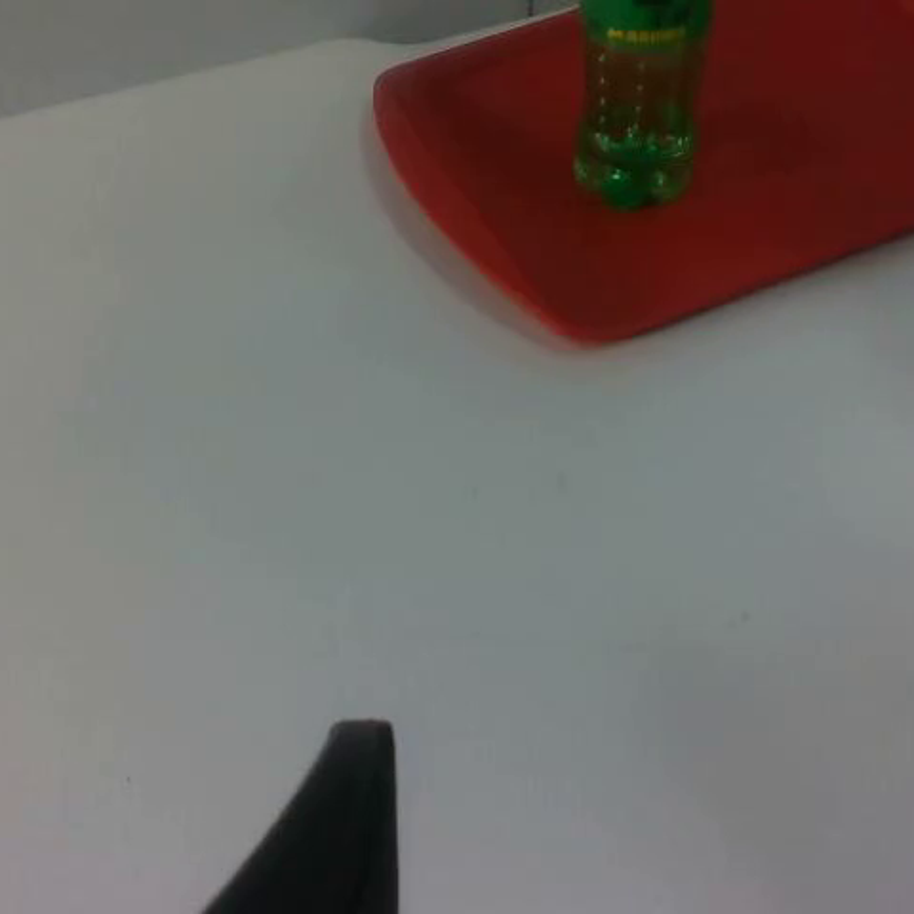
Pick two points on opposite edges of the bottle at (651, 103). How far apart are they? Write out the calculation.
Actual size ≈ 5.2 cm
Edges: (587, 101), (694, 105)
Size in the image = sqrt((694 - 587)^2 + (105 - 101)^2) = 107 px
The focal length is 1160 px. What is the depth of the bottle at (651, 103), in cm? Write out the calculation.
Depth = focal length * actual size / size in the image = 1160 * 5.2 / 107 = 56.4 cm
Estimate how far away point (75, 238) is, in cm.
63.6
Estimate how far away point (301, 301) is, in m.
0.592
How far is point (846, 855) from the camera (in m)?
0.396
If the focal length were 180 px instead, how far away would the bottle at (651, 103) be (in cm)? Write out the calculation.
Depth = focal length * actual size / size in the image = 180 * 5.2 / 107 = 8.7 cm
